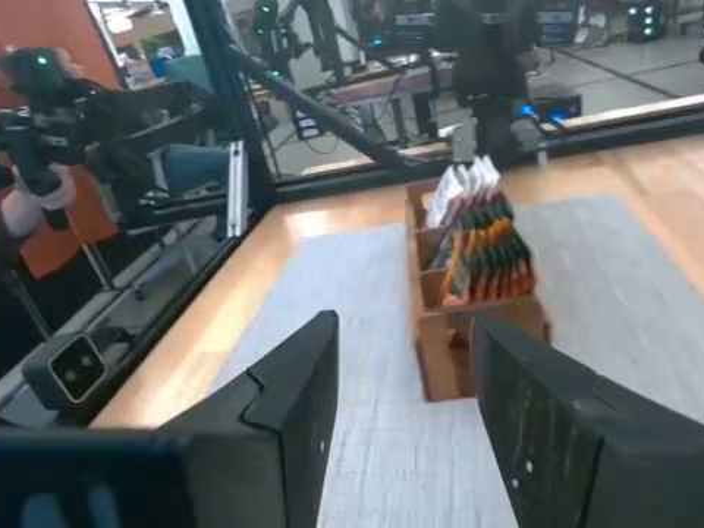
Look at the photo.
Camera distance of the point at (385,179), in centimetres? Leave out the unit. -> 70.5
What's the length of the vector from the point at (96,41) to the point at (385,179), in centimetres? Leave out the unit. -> 286.7
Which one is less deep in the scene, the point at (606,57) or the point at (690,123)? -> point at (690,123)
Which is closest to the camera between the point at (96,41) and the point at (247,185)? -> point at (247,185)
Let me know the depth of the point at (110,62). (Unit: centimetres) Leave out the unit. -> 290.2
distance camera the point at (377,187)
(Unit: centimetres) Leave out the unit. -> 71.4
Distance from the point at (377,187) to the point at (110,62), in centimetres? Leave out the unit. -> 288.0
